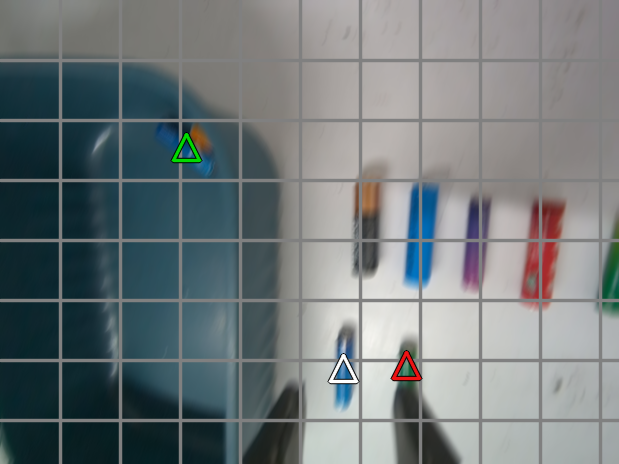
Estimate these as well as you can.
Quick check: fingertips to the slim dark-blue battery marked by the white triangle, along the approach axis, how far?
about 2.6 inches
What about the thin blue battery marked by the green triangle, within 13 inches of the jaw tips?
yep
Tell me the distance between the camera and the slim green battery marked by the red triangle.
about 6.9 inches
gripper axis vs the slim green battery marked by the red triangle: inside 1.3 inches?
nope
